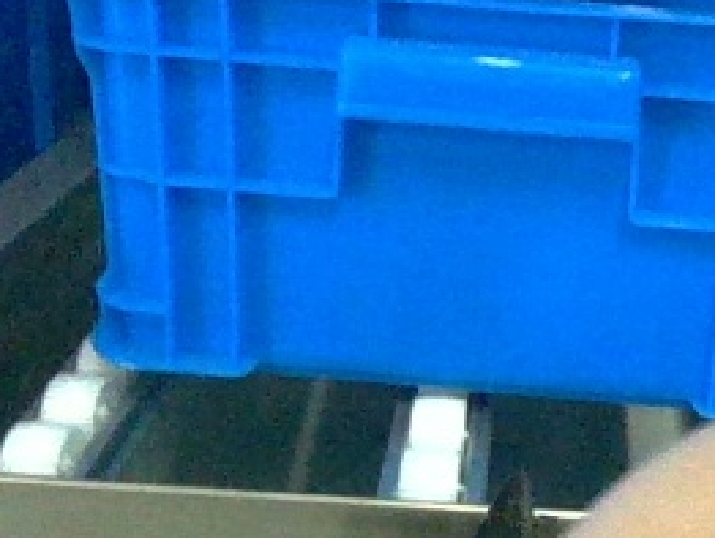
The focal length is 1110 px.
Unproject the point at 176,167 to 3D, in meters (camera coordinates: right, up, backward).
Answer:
(-0.066, 0.038, -0.428)

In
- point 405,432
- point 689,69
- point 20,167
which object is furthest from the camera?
point 20,167

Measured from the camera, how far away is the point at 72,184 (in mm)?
614

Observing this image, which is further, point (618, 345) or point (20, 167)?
point (20, 167)

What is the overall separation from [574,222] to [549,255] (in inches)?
0.65

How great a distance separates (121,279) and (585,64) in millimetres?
201

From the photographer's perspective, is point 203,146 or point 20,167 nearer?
point 203,146

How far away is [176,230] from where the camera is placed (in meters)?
0.439

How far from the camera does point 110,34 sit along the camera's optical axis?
16.07 inches

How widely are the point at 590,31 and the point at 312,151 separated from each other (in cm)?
11.2

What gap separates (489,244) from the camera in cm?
41.8

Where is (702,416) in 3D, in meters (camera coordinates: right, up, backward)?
(0.141, -0.061, -0.438)

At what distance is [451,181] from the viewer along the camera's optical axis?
0.409 metres

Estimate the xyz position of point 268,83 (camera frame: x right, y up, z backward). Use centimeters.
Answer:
(-3.1, 6.7, -40.5)

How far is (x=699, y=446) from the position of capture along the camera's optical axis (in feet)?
0.301

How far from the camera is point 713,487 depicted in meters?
0.083

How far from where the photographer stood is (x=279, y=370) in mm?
462

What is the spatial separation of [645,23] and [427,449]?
0.612 feet

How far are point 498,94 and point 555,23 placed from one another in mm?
32

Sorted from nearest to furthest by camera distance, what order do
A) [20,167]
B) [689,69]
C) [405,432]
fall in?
1. [689,69]
2. [405,432]
3. [20,167]

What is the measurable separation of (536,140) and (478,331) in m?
0.084

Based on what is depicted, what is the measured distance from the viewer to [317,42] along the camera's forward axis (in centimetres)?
39.4
